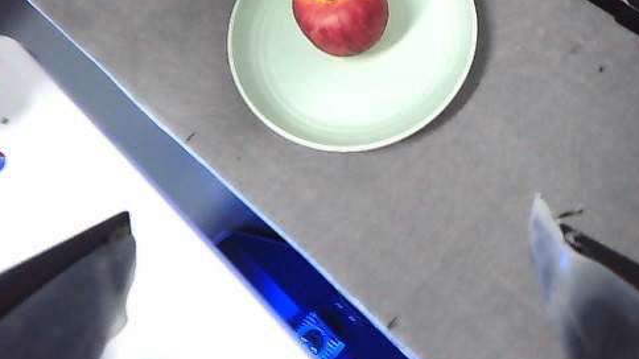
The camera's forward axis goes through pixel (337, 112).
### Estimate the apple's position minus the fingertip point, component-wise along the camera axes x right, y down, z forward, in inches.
[0.1, -4.1, 11.7]

